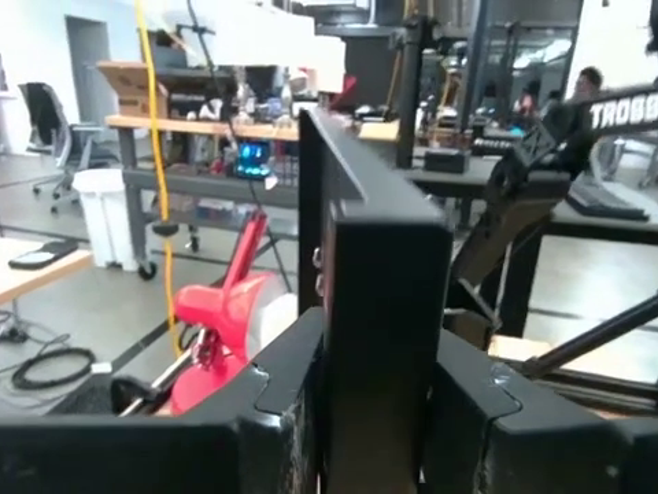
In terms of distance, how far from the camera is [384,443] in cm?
8.0

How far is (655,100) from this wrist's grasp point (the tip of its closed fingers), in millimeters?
421

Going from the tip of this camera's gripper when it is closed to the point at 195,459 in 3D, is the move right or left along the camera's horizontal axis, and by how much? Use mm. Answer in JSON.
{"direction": "left", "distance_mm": 20}

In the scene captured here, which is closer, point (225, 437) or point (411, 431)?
point (225, 437)

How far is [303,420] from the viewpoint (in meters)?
0.065

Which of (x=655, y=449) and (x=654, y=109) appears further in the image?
(x=654, y=109)

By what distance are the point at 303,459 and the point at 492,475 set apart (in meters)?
0.027

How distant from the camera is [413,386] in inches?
3.00

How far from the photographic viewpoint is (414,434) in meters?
0.080

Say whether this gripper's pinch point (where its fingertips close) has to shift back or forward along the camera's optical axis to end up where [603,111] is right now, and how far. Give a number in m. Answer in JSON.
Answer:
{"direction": "forward", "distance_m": 0.325}

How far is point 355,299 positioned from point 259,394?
2.0 cm

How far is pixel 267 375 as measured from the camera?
69mm

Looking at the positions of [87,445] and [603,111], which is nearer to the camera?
[87,445]

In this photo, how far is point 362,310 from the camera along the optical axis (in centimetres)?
7.1

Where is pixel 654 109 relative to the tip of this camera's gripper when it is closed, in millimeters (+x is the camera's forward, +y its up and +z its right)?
(280, 142, 278)

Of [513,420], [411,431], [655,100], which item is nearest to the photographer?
[513,420]

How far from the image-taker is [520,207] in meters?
0.514

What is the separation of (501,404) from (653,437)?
0.089 ft

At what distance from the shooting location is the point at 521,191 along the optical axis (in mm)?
503

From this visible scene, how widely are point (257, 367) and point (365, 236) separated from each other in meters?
0.027

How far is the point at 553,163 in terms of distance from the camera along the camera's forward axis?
482mm

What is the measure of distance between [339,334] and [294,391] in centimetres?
1.3

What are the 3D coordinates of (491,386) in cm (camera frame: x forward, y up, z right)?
(6.6, -2.1, 2.4)

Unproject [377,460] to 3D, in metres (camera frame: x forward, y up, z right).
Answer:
(0.081, -0.039, 0.009)

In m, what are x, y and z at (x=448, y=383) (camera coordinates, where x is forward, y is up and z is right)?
(0.073, -0.023, 0.020)

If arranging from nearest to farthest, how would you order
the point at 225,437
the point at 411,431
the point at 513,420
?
the point at 225,437, the point at 513,420, the point at 411,431
